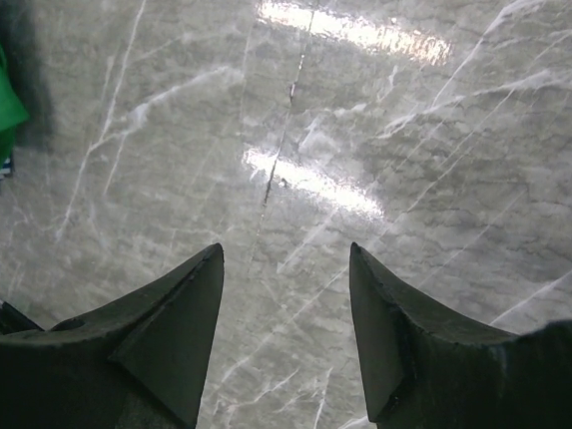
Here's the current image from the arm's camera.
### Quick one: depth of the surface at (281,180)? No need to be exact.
24 cm.

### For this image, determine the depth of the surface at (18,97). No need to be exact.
34 cm.

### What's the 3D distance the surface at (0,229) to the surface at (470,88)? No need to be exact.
45 cm.

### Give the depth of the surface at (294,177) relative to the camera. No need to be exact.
24 cm.

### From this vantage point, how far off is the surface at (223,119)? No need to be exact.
25 cm.

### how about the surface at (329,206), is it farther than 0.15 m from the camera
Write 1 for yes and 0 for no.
1

